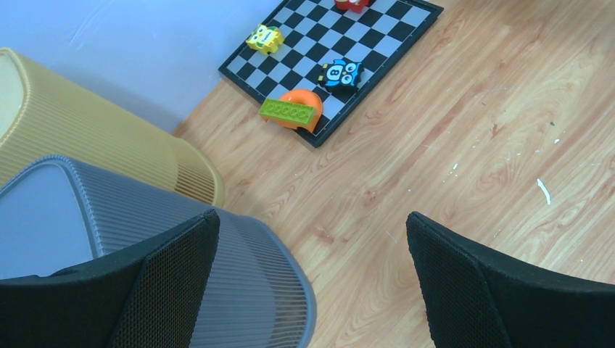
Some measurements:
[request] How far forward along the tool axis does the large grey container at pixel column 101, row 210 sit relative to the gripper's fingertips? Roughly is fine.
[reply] Approximately 4 centimeters.
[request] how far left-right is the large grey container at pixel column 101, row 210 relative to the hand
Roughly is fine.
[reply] Probably 15 centimeters left.
